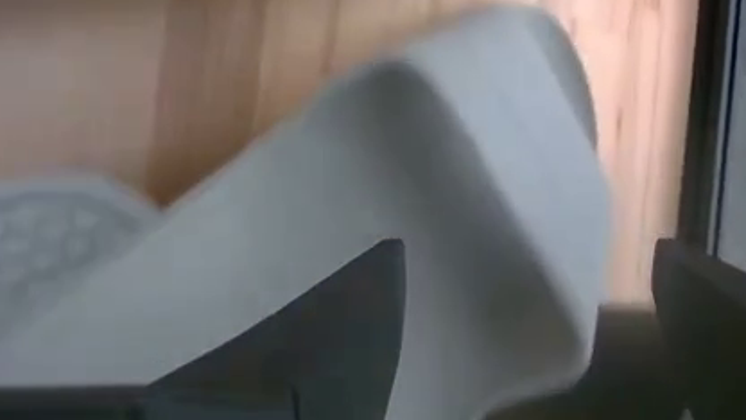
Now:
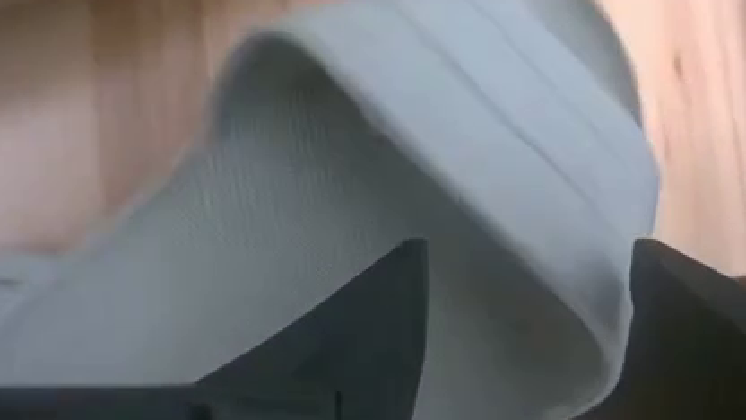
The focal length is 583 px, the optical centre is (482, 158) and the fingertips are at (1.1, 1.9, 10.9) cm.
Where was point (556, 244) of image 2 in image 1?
[562, 246]
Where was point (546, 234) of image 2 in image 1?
[557, 235]
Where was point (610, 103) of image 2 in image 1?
[587, 143]
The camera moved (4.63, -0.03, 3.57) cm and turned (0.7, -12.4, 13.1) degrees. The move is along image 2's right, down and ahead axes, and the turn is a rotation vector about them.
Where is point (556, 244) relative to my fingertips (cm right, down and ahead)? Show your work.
Match in image 1: (562, 246)
Lens distortion: small
Corrected for the turn = (562, 246) rotated by (-0.7, 12.4, -13.1) degrees = (716, 222)
Shift in x = 716 − 556 = 160 px
Pixels from centre = 716 − 482 = 234 px
Depth = (focal length × move right − pixels from centre × move ahead) / shift = (583 × 4.63 − 234 × 3.57) / 160 = (2699.29 − 835.38) / 160 = 1863.91 / 160 = 11.6 cm
Right of the camera = (x − centre x) × depth / focal length = (556 − 482) × 11.6 / 583 = 1.5 cm
Down from the camera = (y − centre y) × depth / focal length = (244 − 158) × 11.6 / 583 = 1.7 cm
Offset = (right, down, depth) − fingertips = (1.5, 1.7, 11.6) − (1.1, 1.9, 10.9) = (0.4, -0.2, 0.7) cm
Between the fingers? maybe
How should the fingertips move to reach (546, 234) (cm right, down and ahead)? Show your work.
Match in image 1: (557, 235)
Lens distortion: small
Corrected for the turn = (557, 235) rotated by (-0.7, 12.4, -13.1) degrees = (708, 212)
Shift in x = 708 − 546 = 162 px
Pixels from centre = 708 − 482 = 226 px
Depth = (focal length × move right − pixels from centre × move ahead) / shift = (583 × 4.63 − 226 × 3.57) / 162 = (2699.29 − 806.82) / 162 = 1892.47 / 162 = 11.7 cm
Right of the camera = (x − centre x) × depth / focal length = (546 − 482) × 11.7 / 583 = 1.3 cm
Down from the camera = (y − centre y) × depth / focal length = (234 − 158) × 11.7 / 583 = 1.5 cm
Offset = (right, down, depth) − fingertips = (1.3, 1.5, 11.7) − (1.1, 1.9, 10.9) = (0.2, -0.4, 0.8) cm
Between the fingers? maybe
